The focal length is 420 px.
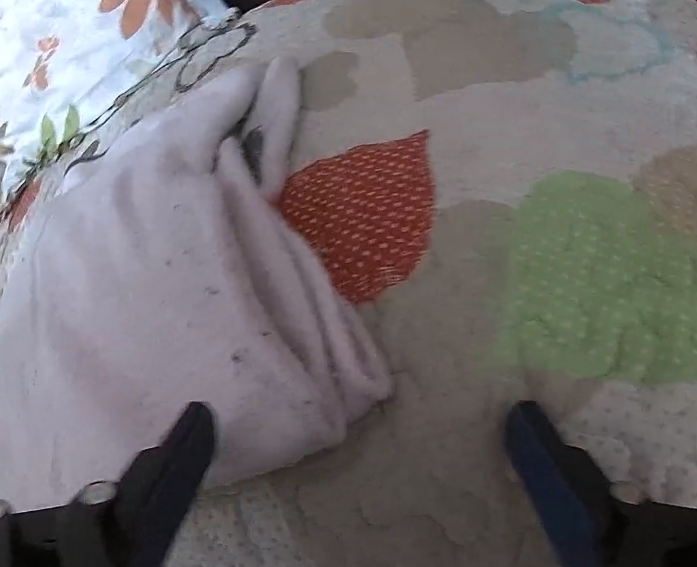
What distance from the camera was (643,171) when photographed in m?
0.13

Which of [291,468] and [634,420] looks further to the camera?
[291,468]

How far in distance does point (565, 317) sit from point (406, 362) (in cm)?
5.2

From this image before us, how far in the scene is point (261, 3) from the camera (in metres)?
0.45

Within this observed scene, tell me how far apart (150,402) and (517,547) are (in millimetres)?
123

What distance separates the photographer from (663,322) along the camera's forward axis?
9.8 centimetres

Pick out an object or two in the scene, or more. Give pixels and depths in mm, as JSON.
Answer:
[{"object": "pale pink garment", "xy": [151, 300], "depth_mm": 144}]

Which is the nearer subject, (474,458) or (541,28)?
(474,458)

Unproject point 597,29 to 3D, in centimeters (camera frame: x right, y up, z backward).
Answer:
(14.8, 15.4, -18.4)

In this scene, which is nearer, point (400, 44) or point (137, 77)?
point (400, 44)

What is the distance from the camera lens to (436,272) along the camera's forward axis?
0.14 meters

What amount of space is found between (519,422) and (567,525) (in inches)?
1.29

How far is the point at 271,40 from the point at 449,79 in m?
0.19

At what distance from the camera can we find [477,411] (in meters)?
0.11

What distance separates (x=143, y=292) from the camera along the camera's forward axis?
0.483 ft

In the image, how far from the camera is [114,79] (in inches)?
15.84

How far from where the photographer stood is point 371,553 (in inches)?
3.99

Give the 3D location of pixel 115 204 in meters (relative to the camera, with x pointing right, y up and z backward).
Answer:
(-0.112, 0.038, -0.177)
